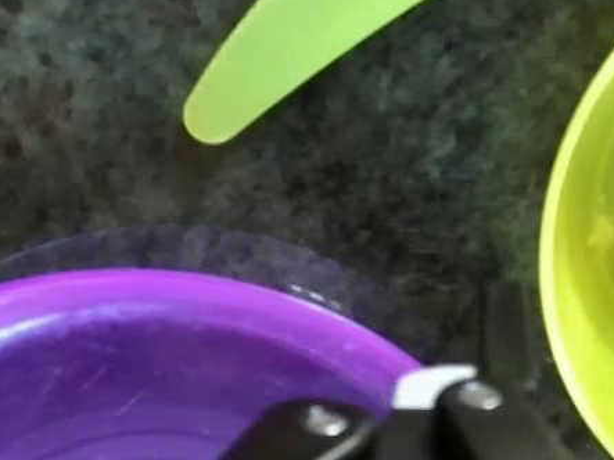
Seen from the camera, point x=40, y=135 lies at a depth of 227 millimetres.
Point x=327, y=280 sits 230 millimetres from the camera.
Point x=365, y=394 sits 230 millimetres from the camera.
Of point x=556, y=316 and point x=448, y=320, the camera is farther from point x=448, y=320.
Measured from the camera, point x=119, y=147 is 227 millimetres away.
